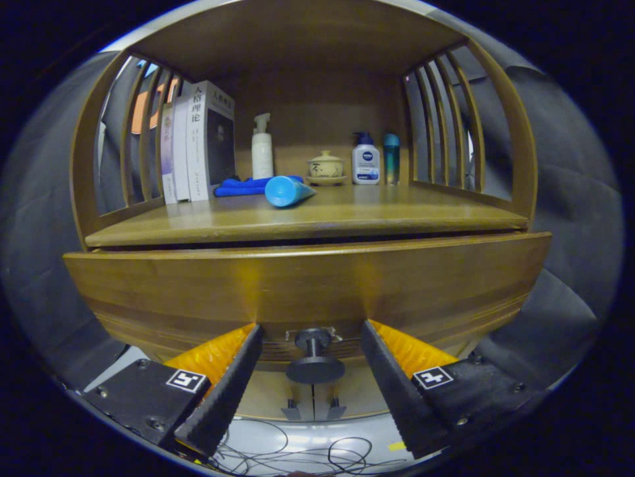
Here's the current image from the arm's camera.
What is the depth separation between pixel (433, 365) and pixel (344, 112), the farther of the two? -> That's about 13.1 in.
Give me the depth of pixel (374, 154). -> Maybe 16.6 in.
What distance is the worktop near (345, 215) from the camera at? -> Depth: 6.3 in.
How much deeper does pixel (259, 99) sit in the image than pixel (420, 199)? -> 5.5 in behind.
Find the distance between the worktop near (345, 215) and pixel (303, 212). -> It comes to 1.4 in.
how far apart pixel (259, 99) and pixel (237, 152) -> The distance is about 6.3 in.
I want the one farther from the camera, pixel (303, 212) or pixel (237, 152). -> Pixel (237, 152), I'd say.
Give an estimate of the distance between pixel (344, 112) and pixel (433, 365). -> Roughly 20.8 in.
